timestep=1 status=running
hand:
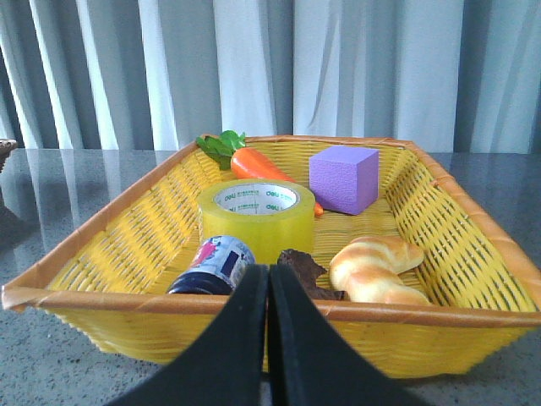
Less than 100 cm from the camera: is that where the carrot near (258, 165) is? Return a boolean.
True
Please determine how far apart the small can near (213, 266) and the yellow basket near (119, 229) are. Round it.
About 9 cm.
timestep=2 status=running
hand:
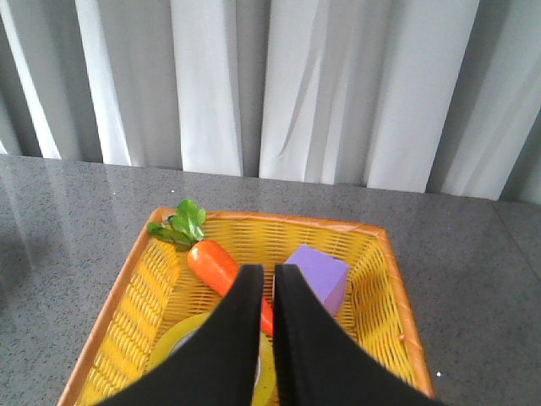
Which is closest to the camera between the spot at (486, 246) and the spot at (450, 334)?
The spot at (450, 334).
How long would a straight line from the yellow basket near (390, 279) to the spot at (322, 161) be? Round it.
About 28 cm.
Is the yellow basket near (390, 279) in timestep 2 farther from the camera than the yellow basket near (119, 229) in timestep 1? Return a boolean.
True
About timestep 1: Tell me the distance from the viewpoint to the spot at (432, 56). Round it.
About 67 cm.
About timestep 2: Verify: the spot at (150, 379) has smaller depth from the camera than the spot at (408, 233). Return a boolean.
True
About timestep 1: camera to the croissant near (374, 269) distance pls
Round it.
About 29 cm.
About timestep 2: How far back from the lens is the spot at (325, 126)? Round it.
About 64 cm.
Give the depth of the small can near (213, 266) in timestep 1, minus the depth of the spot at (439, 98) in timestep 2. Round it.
-31 cm.
